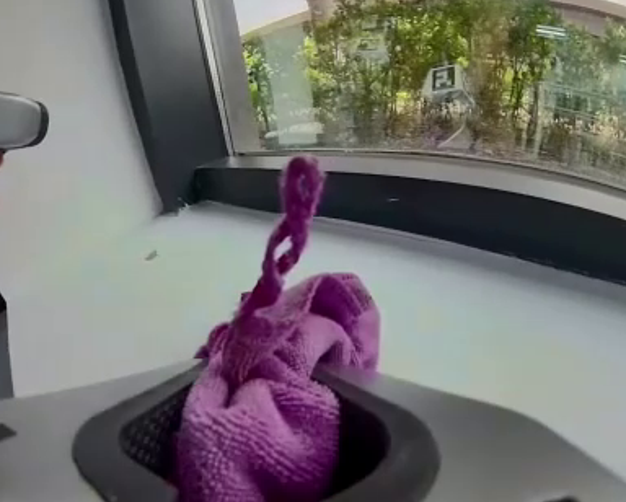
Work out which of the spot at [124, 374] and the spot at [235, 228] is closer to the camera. Should be the spot at [124, 374].
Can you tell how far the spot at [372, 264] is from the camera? I'd say 0.194 metres.
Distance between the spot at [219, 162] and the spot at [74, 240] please Estimated: 0.228 metres.
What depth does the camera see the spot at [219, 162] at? About 0.328 metres from the camera.
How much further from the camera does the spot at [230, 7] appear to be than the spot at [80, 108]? The spot at [230, 7] is farther by 0.085 metres.
